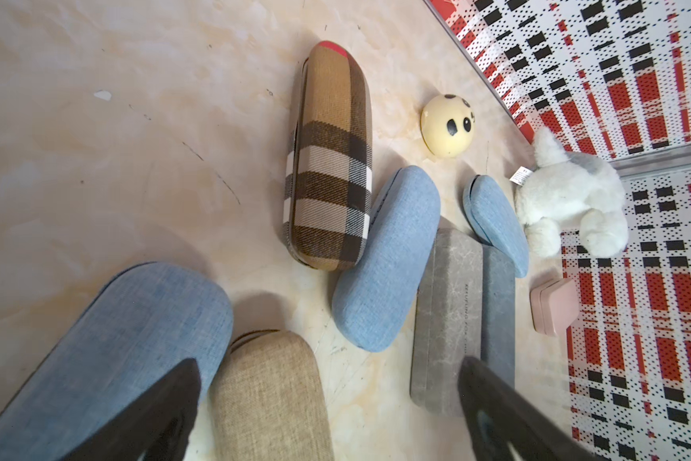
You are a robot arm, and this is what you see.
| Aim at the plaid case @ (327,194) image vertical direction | Up. |
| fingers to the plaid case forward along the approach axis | 96 millimetres. |
